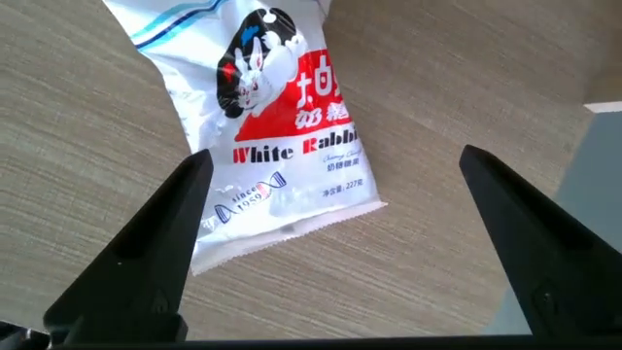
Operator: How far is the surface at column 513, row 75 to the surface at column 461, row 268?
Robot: approximately 16.1 cm
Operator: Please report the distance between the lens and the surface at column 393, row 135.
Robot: approximately 24.0 cm
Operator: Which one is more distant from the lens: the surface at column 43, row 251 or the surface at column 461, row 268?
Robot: the surface at column 461, row 268
